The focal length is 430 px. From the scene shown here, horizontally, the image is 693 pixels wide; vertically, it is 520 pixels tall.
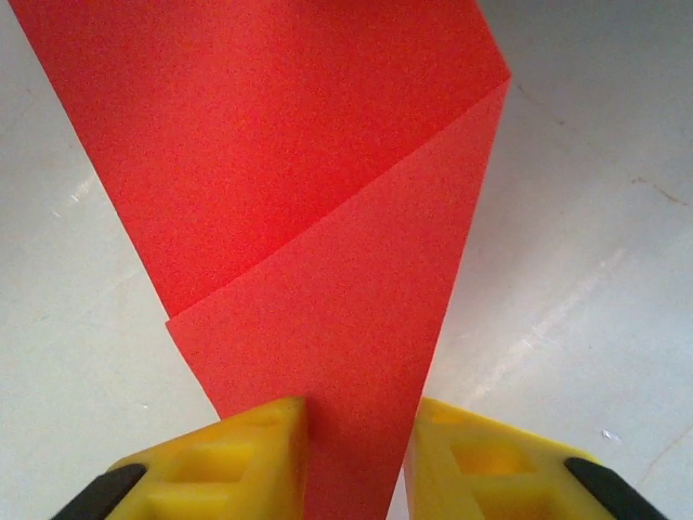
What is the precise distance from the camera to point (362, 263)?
0.319ft

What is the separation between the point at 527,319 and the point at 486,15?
8.0 centimetres

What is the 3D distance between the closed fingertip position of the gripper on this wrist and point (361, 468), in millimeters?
11

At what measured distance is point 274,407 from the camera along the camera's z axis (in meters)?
0.085

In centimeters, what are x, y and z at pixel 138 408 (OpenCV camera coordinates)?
(-5.9, 4.2, 12.0)

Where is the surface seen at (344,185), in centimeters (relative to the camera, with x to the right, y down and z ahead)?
(-0.1, -1.8, 10.7)

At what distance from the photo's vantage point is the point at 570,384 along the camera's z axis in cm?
11.5

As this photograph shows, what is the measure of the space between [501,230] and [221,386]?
0.271 ft

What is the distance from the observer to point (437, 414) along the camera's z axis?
8.1 centimetres

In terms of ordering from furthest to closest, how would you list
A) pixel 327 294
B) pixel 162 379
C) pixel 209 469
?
1. pixel 162 379
2. pixel 327 294
3. pixel 209 469

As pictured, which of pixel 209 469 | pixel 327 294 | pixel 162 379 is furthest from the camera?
pixel 162 379

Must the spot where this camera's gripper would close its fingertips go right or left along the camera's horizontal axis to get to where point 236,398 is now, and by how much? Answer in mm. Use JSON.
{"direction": "left", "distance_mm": 29}

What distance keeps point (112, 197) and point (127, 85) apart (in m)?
0.030

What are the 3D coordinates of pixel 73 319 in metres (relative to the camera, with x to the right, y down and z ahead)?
(-0.077, 0.017, 0.119)

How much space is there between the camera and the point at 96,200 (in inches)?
4.56

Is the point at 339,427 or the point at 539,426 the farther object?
the point at 539,426

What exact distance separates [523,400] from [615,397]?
2.5cm

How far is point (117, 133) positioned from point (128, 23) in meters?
0.028

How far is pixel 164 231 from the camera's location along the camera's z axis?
0.369 feet

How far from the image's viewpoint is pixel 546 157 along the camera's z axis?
11.1 centimetres

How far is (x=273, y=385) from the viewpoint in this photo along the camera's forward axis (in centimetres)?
9.9

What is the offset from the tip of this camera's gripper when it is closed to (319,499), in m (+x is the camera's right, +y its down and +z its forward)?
(-0.008, 0.019, 0.000)

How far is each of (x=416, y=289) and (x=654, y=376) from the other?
0.246 ft

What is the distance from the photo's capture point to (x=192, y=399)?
0.390ft

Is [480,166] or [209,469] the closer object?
[209,469]

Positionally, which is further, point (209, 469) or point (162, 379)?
point (162, 379)

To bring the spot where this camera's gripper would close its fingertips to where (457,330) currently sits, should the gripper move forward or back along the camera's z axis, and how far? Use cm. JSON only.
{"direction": "forward", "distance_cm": 2.1}
